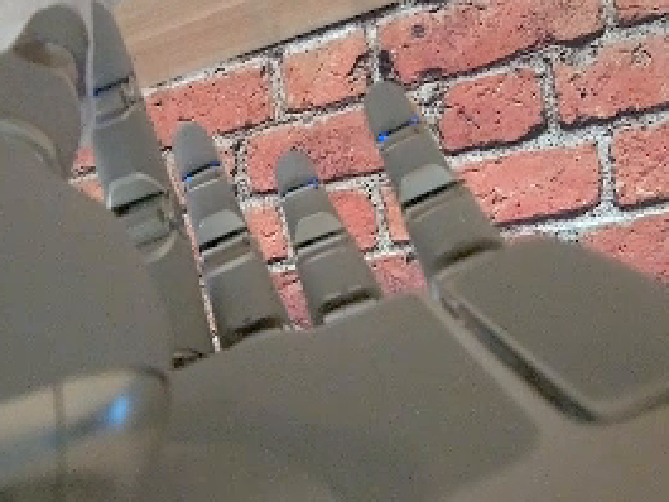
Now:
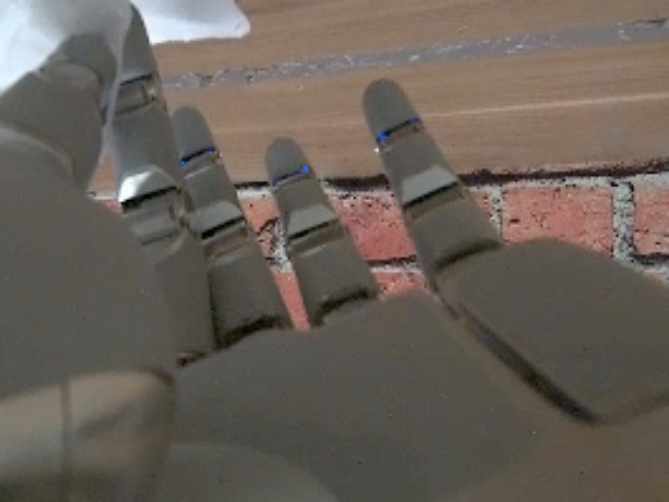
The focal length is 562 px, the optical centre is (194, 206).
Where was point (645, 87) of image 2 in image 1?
out of view
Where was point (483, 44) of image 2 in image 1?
out of view
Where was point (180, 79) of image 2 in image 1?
out of view
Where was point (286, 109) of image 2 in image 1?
out of view
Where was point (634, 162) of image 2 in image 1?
out of view
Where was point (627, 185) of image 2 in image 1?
out of view
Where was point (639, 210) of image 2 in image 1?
out of view
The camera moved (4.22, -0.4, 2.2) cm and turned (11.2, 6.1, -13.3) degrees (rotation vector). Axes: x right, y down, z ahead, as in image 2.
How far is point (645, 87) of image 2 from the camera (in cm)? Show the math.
In image 1: out of view, so can't triangulate
Depth ≈ 31.0 cm
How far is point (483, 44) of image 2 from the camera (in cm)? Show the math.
In image 1: out of view, so can't triangulate
Depth ≈ 25.7 cm
